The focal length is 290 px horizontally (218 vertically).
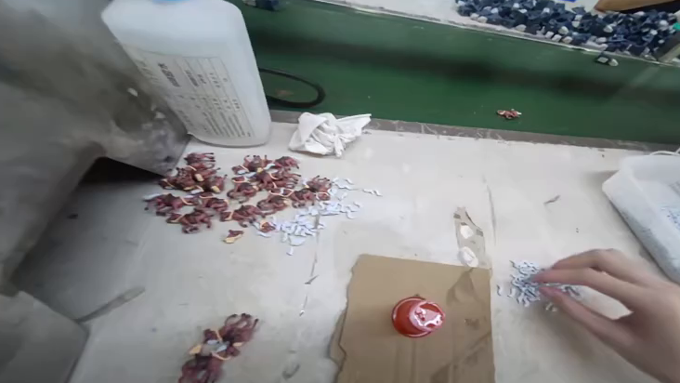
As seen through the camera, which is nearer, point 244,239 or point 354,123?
point 244,239

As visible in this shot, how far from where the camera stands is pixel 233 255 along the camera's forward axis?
25.9cm

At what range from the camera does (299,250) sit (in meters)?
0.26

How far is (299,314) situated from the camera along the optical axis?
0.23 meters

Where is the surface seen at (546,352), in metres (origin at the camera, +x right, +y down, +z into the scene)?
(0.174, 0.181, 0.207)

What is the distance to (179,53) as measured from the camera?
21.1 cm

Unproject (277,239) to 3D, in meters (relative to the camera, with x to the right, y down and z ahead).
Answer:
(-0.052, 0.056, 0.267)

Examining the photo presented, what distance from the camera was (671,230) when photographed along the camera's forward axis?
0.780 ft

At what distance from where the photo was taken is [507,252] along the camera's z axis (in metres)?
0.27

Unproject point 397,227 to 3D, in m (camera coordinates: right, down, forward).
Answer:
(0.059, 0.047, 0.282)

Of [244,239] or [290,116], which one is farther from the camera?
[290,116]

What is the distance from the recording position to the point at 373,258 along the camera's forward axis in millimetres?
260

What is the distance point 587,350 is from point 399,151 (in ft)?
1.04

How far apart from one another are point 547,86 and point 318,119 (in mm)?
635

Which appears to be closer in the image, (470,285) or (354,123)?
(470,285)

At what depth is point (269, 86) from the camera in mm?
393

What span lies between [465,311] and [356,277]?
10.2cm

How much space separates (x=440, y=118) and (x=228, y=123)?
0.44 meters

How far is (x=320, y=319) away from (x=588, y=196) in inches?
14.37

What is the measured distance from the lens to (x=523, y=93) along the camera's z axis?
0.60 metres

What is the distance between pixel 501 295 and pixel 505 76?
2.022 ft
